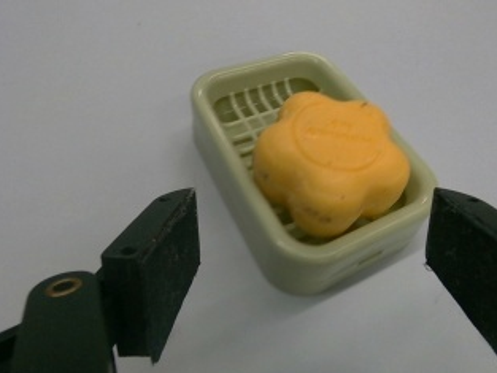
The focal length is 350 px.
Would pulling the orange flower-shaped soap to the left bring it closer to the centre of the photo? Yes.
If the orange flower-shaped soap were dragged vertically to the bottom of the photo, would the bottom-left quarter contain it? No.
